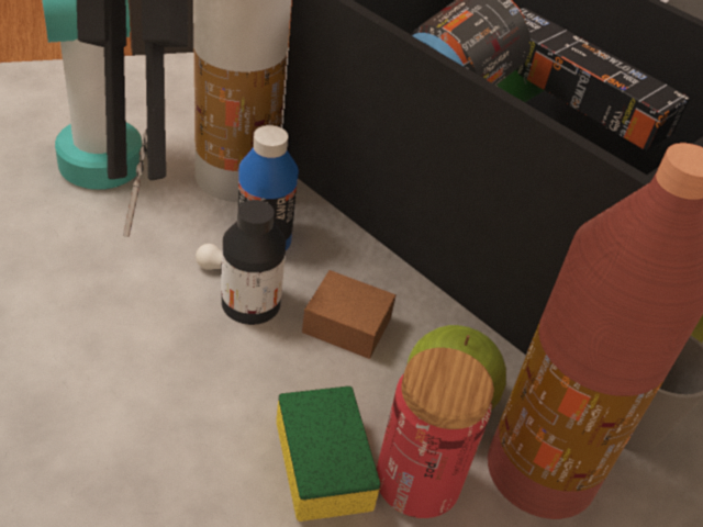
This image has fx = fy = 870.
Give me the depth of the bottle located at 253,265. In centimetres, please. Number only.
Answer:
72.5
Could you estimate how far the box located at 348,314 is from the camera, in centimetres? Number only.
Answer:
75.6
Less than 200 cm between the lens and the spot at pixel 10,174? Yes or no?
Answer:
yes
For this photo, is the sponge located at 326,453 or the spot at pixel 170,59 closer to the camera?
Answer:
sponge located at 326,453
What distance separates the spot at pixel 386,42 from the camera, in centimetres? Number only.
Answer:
74.7
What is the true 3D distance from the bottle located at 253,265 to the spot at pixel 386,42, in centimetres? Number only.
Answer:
22.2
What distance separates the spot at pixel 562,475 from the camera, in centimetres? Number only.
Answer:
63.3
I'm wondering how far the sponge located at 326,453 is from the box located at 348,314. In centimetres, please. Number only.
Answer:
14.7
